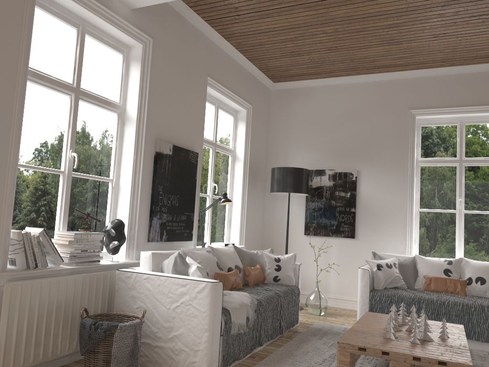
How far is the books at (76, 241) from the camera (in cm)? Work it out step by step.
Opposite edges: (52, 241), (100, 242)
Real span ≈ 34.9 cm
Span in pixels = √((100 − 52)² + (242 − 241)²) = 48 px
Focal length ≈ 420 px
Depth = focal length × real span ÷ span in pixels = 420 × 34.9 ÷ 48 = 305.4 cm
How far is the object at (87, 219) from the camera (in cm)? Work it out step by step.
Opposite edges: (75, 209), (100, 221)
Real span ≈ 20.8 cm
Span in pixels = √((100 − 75)² + (221 − 209)²) = 28 px
Depth = focal length × real span ÷ span in pixels = 420 × 20.8 ÷ 28 = 312.0 cm
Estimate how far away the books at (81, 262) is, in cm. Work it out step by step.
Opposite edges: (62, 264), (100, 262)
Real span ≈ 27.1 cm
Span in pixels = √((100 − 62)² + (264 − 262)²) = 38 px
Depth = focal length × real span ÷ span in pixels = 420 × 27.1 ÷ 38 = 299.5 cm
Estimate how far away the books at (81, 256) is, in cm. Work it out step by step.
Opposite edges: (61, 256), (100, 256)
Real span ≈ 28.3 cm
Span in pixels = 100 − 61 = 39 px
Depth = focal length × real span ÷ span in pixels = 420 × 28.3 ÷ 39 = 304.8 cm
